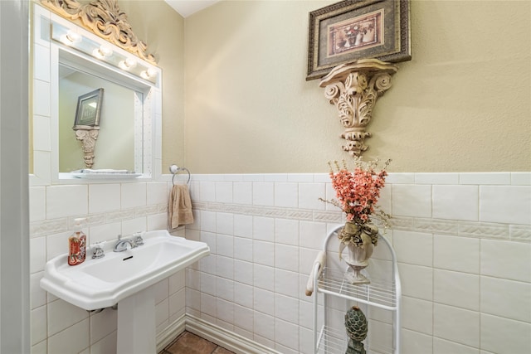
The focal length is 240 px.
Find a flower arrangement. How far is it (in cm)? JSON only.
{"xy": [359, 197], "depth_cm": 82.8}
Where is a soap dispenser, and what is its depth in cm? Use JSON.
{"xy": [77, 244], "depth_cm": 92.3}
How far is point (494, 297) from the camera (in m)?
0.802
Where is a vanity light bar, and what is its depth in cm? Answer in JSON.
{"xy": [103, 52], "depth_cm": 106.4}
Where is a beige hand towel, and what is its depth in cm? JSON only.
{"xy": [179, 206], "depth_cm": 132.8}
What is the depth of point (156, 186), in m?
1.282
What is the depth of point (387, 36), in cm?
91.6
